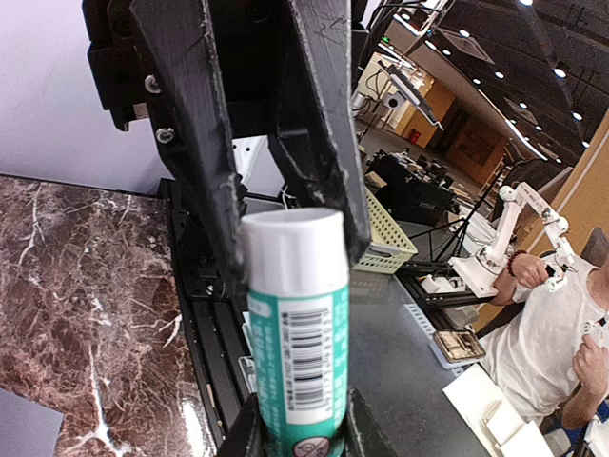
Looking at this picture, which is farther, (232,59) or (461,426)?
(461,426)

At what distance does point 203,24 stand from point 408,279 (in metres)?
0.77

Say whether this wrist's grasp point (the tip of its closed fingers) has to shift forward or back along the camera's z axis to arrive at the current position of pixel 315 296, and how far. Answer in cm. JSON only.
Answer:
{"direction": "back", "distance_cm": 3.2}

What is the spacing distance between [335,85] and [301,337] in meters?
0.06

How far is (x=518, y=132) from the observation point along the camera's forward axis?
4.55m

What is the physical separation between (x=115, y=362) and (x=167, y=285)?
14.4cm

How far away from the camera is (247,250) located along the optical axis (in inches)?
2.47

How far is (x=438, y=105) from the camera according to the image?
186.94 inches

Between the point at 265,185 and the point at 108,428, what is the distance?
23.26 inches

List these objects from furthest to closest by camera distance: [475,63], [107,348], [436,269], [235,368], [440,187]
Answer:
[475,63], [440,187], [436,269], [235,368], [107,348]

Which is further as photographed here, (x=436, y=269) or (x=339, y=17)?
(x=436, y=269)

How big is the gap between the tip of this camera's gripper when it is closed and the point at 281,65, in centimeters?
10.9

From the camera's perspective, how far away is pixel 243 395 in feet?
1.11

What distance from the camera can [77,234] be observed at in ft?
1.32

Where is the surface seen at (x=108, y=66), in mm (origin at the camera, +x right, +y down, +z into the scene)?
(-63, -54, 87)

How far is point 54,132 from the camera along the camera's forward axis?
46.2cm

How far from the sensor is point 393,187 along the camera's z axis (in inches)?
135.82

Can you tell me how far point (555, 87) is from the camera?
3147mm

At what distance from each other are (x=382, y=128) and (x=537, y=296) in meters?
4.67

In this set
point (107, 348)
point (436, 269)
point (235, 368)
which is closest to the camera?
point (107, 348)

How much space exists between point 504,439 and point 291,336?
0.60 meters

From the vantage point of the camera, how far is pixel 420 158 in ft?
13.86

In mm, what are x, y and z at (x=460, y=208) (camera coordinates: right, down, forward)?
(2133, -284, 3904)

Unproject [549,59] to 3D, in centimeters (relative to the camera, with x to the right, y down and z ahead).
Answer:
(310.3, -208.8, 278.5)

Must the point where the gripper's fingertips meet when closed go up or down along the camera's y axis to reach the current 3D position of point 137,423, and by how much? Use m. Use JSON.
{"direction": "down", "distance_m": 0.135}

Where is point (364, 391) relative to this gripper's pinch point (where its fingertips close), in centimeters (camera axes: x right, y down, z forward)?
(9.4, 17.5, 32.5)

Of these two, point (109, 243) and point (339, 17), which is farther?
point (109, 243)
